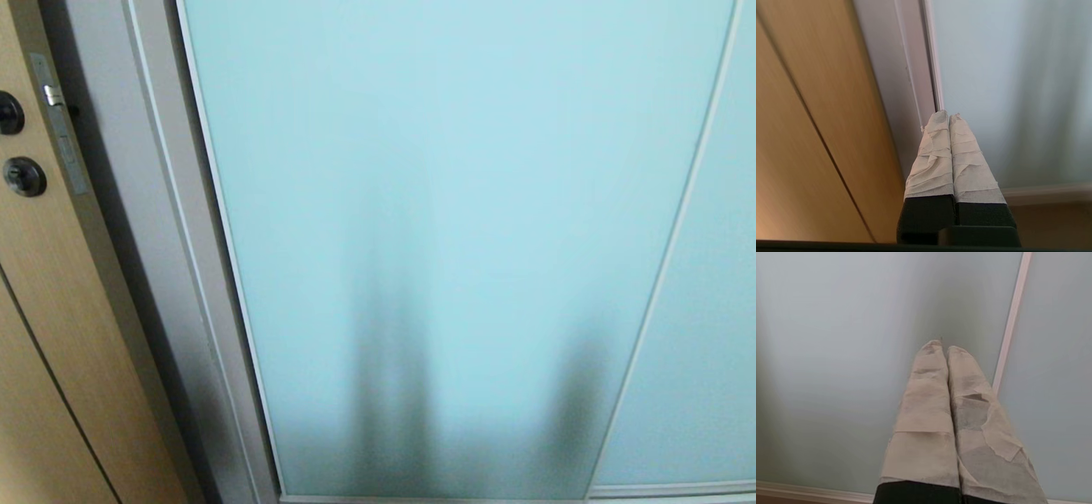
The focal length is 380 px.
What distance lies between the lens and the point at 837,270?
1.787 feet

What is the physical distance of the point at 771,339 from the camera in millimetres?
615

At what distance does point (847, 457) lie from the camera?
2.493ft

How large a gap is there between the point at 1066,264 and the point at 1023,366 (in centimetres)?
17.2

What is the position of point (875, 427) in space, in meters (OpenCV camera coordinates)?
(-0.095, 0.092, 0.711)

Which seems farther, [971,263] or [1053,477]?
[1053,477]

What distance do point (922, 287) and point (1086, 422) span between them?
0.386 meters

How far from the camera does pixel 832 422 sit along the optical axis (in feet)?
2.331

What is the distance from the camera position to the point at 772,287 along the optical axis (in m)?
0.564

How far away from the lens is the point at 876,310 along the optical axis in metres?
0.578

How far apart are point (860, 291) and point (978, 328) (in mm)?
187

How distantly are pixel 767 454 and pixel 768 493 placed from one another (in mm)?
108

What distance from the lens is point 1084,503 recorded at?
2.693 ft

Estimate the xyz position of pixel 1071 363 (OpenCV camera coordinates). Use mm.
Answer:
(234, -23, 622)

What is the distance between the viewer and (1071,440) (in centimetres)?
71.7

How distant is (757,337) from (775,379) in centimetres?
8.5

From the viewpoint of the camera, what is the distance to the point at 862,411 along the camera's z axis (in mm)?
692

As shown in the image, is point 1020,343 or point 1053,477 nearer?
point 1020,343

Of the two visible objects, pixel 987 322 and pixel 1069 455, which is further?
pixel 1069 455

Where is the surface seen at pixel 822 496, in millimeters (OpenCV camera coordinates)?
(-227, 258, 817)

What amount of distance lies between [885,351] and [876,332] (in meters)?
0.036
